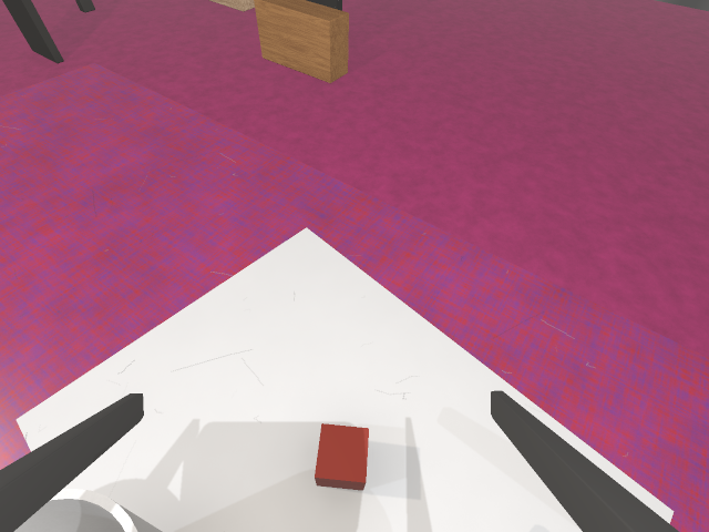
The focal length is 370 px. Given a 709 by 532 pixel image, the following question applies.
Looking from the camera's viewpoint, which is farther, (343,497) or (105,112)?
(105,112)

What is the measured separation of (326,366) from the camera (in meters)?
0.27

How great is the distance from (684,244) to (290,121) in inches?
65.97

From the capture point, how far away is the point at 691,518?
8.51 inches

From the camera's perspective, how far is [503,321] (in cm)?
29.5

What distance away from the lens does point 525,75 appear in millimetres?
2161

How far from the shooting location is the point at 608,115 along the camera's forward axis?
1.91m

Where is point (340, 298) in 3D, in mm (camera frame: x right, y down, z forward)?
(-11, 27, 302)

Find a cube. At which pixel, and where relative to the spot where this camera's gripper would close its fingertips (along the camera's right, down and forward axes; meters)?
(342, 457), offset (0.005, 0.063, 0.090)

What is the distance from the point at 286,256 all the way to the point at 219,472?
17.1 centimetres

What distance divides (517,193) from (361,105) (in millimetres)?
900

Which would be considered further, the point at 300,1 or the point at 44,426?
the point at 300,1

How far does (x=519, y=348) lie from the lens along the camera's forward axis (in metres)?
0.28

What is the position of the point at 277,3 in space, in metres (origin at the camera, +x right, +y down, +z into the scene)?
(-0.397, -1.352, 1.911)

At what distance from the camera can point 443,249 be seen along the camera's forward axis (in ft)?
1.12

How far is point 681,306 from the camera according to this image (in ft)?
3.85

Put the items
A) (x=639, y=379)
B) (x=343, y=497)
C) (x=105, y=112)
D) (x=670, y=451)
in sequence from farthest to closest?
(x=105, y=112) > (x=639, y=379) > (x=670, y=451) > (x=343, y=497)

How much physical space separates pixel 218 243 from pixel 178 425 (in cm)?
15.7
